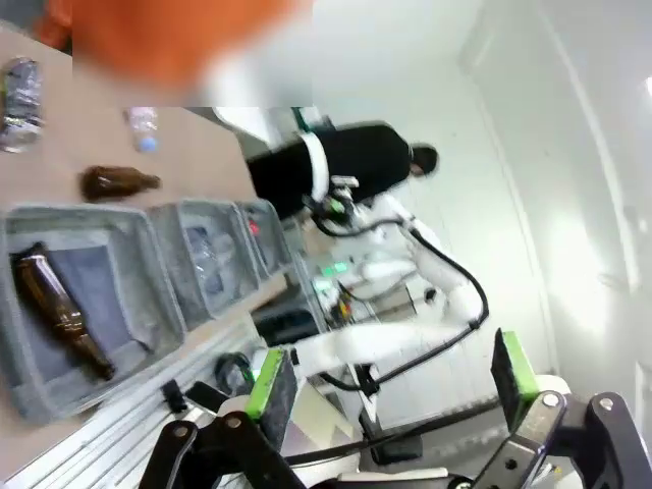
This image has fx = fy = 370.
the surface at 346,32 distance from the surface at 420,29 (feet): 2.1
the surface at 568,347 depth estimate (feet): 10.3
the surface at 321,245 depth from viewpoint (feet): 7.8
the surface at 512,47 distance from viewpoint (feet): 7.4
